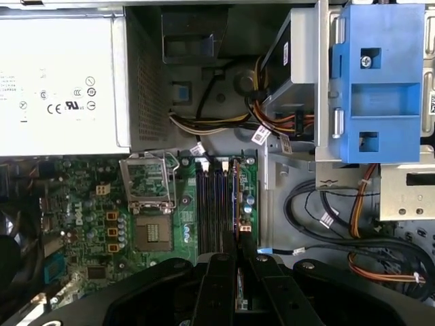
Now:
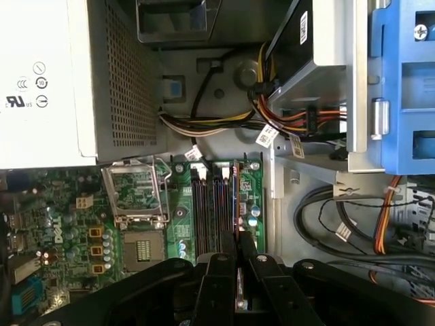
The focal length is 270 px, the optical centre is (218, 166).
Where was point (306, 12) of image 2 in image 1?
[287, 43]
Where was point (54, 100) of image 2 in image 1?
[100, 104]
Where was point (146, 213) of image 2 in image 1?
[156, 200]
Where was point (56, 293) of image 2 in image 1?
[76, 269]
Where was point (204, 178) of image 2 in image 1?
[206, 170]
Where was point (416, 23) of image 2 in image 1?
[362, 55]
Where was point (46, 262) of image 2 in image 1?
[69, 241]
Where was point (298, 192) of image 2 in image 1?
[287, 184]
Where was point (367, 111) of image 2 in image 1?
[329, 117]
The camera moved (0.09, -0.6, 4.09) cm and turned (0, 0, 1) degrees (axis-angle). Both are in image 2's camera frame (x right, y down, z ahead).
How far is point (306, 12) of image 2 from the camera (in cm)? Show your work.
Match in image 1: (287, 43)
Lens distortion: small
Corrected for the turn = (287, 43) rotated by (0, 0, -1) degrees = (285, 42)
Shift in y = 42 - 12 = 30 px
Pixels from centre = 42 - 166 = -124 px
Depth = (focal length * move down - pixels from centre * move ahead) / shift = (270 * (-0.6) - (-124) * 4.09) / 30 = (-162 - (-507.16)) / 30 = 345.16 / 30 = 11.5 cm
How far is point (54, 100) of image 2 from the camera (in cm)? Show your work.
Match in image 1: (100, 104)
Lens distortion: small
Corrected for the turn = (100, 104) rotated by (0, 0, -1) degrees = (99, 106)
Shift in x = 99 - 54 = 45 px
Pixels from centre = 99 - 218 = -119 px
Depth = (focal length * move right - pixels from centre * move ahead) / shift = (270 * 0.09 - (-119) * 4.09) / 45 = (24.3 - (-486.71)) / 45 = 511.01 / 45 = 11.4 cm
